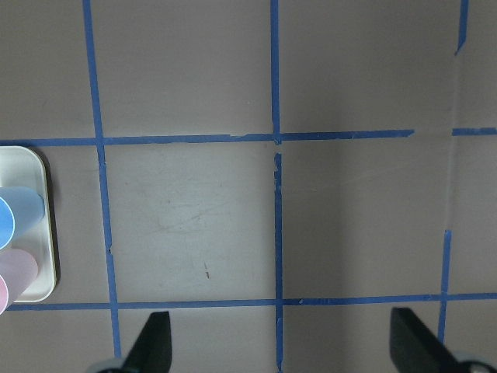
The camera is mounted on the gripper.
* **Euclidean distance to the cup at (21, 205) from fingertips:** 42.8 centimetres
